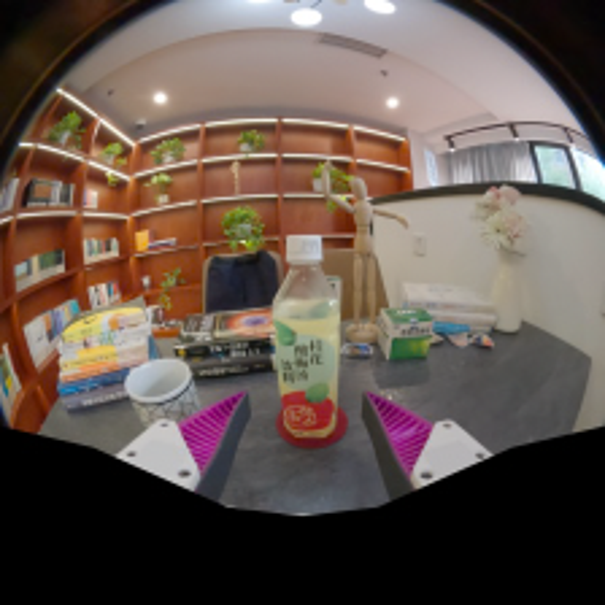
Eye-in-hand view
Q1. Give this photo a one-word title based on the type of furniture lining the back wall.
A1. Bookshelves

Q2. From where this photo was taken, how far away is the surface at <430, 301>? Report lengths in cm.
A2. Maybe 46.9 cm.

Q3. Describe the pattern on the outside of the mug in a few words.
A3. Dark geometric lines on white

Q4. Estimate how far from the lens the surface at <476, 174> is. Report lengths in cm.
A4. Around 184.7 cm.

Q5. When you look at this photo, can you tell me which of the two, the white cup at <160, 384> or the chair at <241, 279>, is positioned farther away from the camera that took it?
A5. The chair.

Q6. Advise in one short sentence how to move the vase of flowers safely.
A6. Hold the vase upright with a steady grip so it doesn't tip over.

